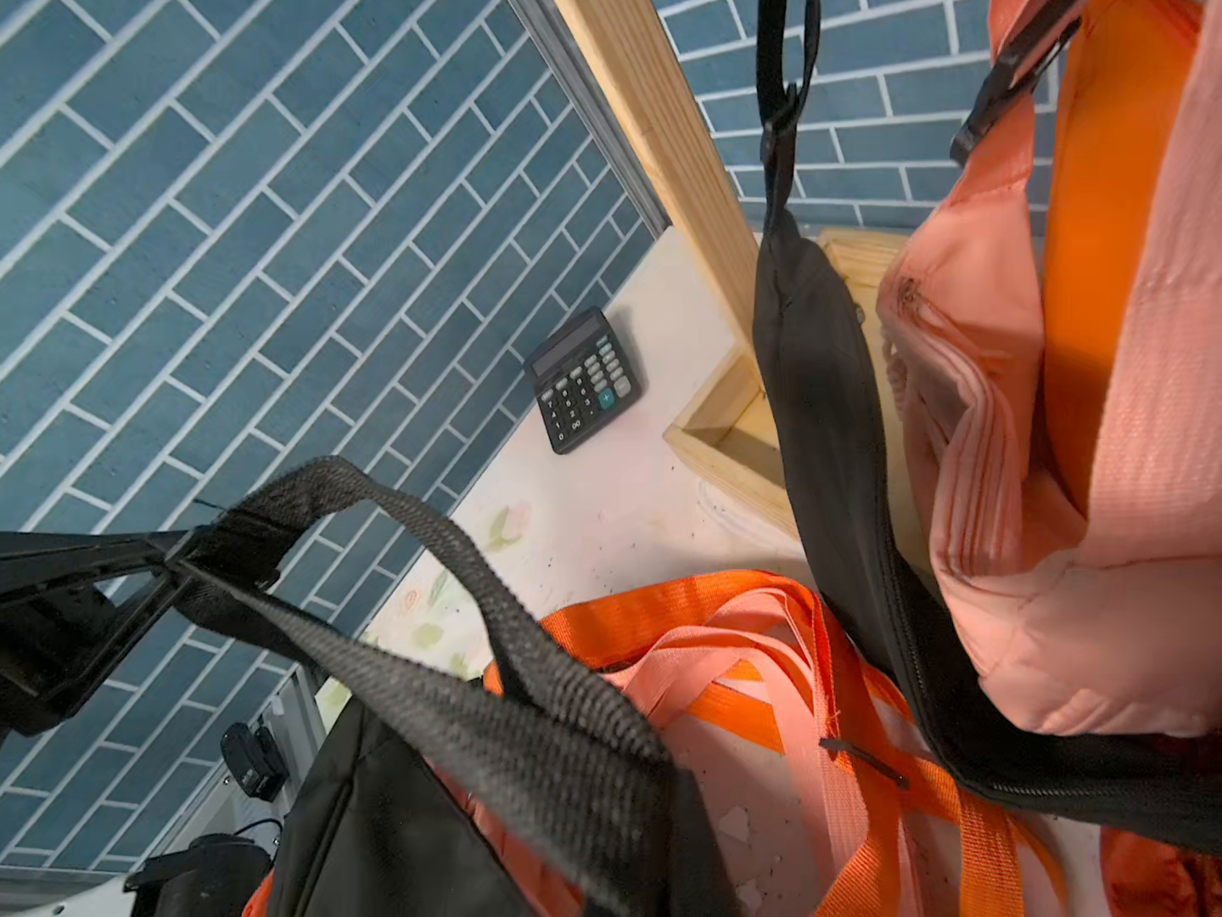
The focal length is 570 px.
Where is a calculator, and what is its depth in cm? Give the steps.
Location: (578, 368)
Endpoints: (539, 404), (625, 350)
Size in pixels = √((625 - 539)² + (404 - 350)²) = 102 px
Actual size ≈ 11.6 cm
Distance = focal length × actual size / size in pixels = 570 × 11.6 / 102 = 64.8 cm
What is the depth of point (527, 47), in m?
0.640
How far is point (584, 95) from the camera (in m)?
0.682
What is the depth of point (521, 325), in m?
0.742
